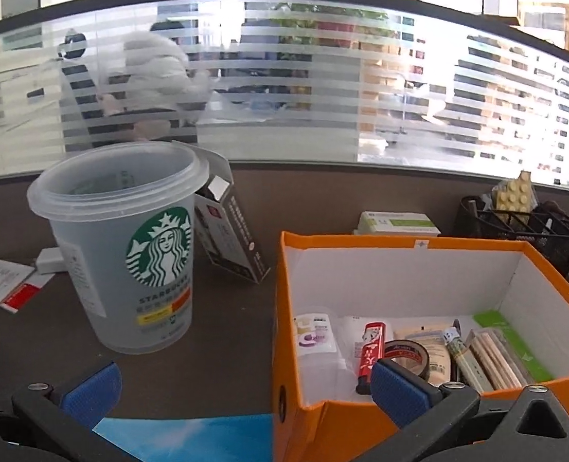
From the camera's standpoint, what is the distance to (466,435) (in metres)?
0.077

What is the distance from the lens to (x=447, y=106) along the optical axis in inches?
17.74

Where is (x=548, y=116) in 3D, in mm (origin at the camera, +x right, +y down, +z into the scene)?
(399, -181, 461)

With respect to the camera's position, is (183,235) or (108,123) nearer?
(183,235)

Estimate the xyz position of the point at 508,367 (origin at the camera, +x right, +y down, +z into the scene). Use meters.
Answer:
(0.213, 0.120, 0.300)

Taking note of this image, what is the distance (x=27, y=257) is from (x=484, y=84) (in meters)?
0.689

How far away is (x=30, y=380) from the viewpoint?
0.966ft

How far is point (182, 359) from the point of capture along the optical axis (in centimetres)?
34.6

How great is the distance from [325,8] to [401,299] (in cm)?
33.5

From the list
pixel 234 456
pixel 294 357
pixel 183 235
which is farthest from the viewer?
pixel 183 235

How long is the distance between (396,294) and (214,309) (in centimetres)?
20.0

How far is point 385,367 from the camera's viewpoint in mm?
127

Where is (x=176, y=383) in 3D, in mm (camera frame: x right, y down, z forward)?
(-96, 137, 318)

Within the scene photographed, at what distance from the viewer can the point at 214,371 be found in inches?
13.18

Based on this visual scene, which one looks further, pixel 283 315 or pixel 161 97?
pixel 161 97

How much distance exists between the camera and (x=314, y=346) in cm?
28.9

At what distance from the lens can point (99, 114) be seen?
418 millimetres

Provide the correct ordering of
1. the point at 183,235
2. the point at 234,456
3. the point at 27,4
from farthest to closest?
1. the point at 27,4
2. the point at 183,235
3. the point at 234,456

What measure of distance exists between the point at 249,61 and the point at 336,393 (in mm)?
353

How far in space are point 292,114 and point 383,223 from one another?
0.173m

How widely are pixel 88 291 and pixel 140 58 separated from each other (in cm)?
27.1

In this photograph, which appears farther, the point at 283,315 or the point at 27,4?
the point at 27,4

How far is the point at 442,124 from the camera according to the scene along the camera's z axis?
0.461 metres
